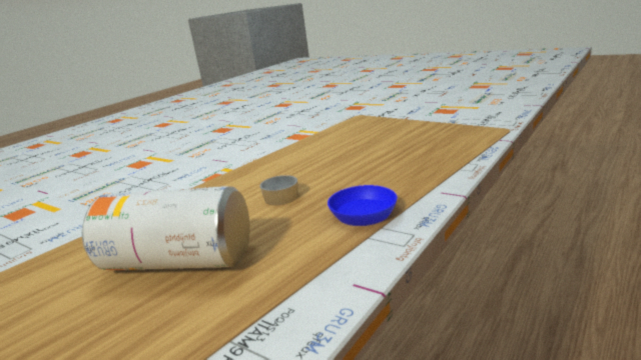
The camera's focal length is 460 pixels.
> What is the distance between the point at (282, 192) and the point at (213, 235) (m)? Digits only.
0.140
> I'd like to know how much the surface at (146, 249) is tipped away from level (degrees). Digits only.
90
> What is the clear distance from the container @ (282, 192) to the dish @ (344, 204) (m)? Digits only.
0.049
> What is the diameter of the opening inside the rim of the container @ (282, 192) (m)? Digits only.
0.037
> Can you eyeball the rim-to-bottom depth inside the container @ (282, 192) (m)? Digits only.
0.014
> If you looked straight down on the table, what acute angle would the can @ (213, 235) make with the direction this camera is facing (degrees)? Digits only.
78
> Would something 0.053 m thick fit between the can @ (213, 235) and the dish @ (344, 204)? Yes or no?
Yes.
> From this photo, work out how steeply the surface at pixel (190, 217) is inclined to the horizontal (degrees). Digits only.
48
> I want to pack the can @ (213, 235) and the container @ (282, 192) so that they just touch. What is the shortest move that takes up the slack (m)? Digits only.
0.070
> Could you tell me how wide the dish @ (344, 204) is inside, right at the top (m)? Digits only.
0.063
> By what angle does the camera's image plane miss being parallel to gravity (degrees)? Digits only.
22
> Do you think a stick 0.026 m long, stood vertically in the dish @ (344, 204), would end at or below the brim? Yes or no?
No.
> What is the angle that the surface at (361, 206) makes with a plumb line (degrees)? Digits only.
90
